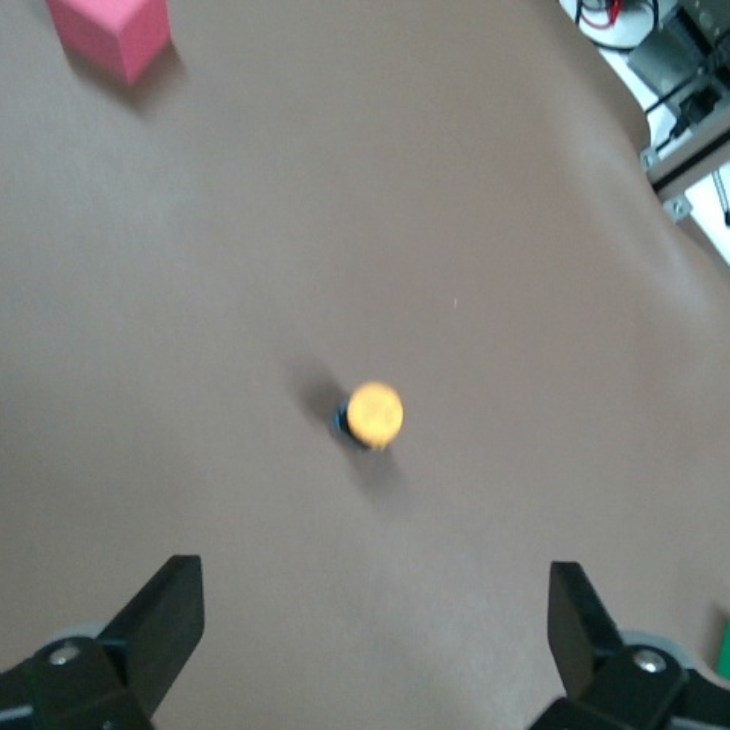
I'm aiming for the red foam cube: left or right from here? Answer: Left.
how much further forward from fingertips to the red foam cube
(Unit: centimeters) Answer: 28.0cm.
